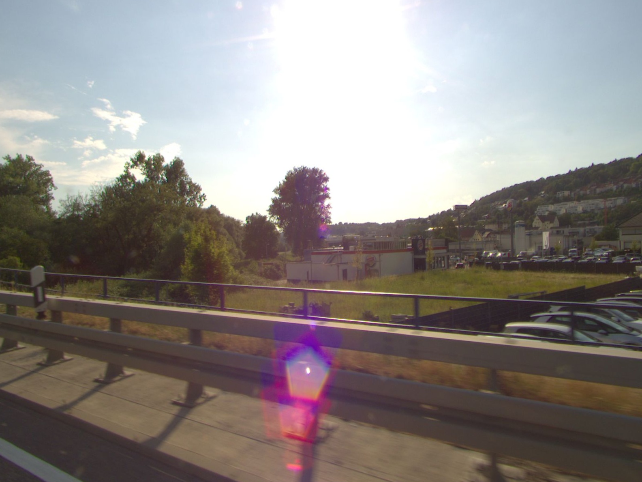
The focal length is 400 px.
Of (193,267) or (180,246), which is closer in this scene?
(193,267)

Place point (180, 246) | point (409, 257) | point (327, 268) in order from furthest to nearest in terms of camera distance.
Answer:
point (409, 257) > point (327, 268) > point (180, 246)

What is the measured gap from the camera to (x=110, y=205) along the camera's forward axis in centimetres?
7207

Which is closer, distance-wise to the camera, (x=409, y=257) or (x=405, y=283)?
(x=405, y=283)

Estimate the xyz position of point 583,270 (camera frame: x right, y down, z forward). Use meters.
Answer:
(36.85, 4.02, 56.29)

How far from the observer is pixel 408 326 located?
43.0 feet

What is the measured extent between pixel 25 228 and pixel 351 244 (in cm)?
5506

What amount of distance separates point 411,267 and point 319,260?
1480 cm

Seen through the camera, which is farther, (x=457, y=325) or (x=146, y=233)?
(x=146, y=233)

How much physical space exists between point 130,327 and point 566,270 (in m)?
63.7

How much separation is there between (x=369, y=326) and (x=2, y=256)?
59.9 metres

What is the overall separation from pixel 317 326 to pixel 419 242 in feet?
168

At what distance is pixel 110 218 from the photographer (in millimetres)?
69291

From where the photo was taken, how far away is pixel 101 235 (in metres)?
72.5

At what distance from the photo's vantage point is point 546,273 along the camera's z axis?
55416mm

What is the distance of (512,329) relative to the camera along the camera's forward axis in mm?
13961

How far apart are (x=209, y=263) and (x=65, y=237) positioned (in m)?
59.4

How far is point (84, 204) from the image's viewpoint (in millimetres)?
71347

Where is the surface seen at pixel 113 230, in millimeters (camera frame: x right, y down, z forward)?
(-40233, -1991, 76537)

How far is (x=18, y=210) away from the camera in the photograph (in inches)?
2545

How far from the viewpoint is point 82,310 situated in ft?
15.3

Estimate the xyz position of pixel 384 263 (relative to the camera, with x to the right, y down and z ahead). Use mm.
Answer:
(9155, 3128, 57965)

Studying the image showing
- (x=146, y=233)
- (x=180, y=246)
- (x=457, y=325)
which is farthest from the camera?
(x=146, y=233)
